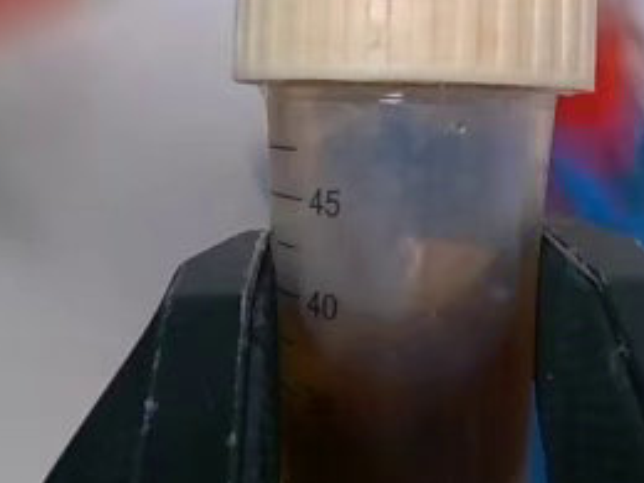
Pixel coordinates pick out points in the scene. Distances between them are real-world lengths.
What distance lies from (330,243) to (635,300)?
0.086ft

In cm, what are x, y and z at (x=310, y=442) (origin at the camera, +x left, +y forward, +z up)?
(0.1, 9.0, -1.8)

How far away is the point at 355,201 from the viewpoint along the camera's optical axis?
86 mm

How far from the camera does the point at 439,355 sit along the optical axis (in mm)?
87

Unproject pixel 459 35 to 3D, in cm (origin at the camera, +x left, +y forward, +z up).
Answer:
(-1.2, 8.1, 1.7)

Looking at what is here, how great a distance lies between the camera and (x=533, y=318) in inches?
3.68

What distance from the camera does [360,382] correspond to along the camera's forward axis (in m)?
0.088

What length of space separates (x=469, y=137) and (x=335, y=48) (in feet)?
0.046

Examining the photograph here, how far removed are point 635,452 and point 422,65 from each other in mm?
35

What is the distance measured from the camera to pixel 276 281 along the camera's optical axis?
9.2 centimetres

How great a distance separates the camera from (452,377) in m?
0.088

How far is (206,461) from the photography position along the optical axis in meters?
0.064

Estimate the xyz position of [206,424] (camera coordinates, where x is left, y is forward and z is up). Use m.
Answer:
(0.008, 0.067, -0.012)

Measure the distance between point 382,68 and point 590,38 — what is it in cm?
2.3

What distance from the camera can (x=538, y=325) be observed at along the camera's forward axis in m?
0.095

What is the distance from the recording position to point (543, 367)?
9.3cm
